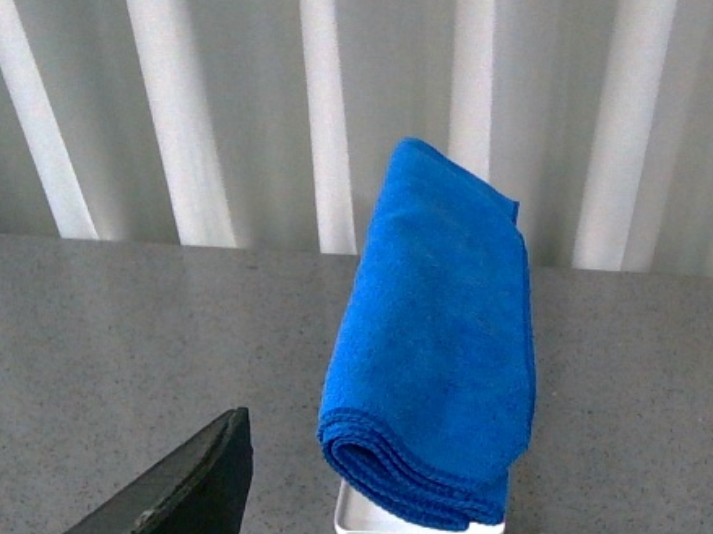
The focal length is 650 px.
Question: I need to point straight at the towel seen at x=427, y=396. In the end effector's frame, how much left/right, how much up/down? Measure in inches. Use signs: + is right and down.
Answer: [-0.8, 5.1]

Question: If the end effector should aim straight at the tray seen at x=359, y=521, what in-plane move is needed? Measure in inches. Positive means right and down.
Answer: [-2.6, 10.0]

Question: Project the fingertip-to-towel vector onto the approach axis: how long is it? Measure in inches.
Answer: 6.8

